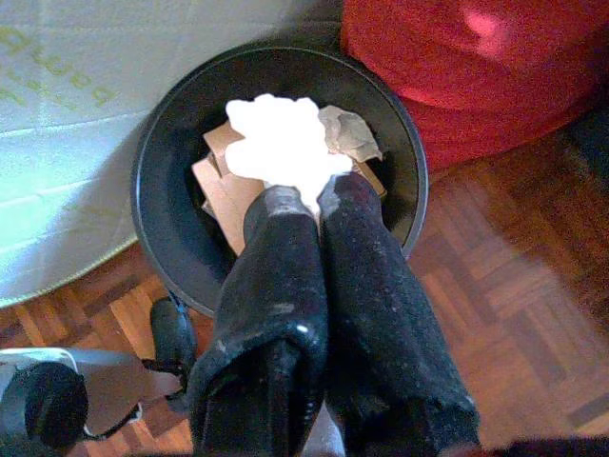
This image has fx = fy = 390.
distance from camera to the spot at pixel (298, 61) in m? Digits only. Answer: 0.391
Tell me how far into the scene the spot at pixel (452, 106) sits, measured from the camera. In m, please. Digits only. Answer: 0.378
Find a black round bin. Give the pixel, then the depth in m. Answer: (153, 182), 0.432 meters
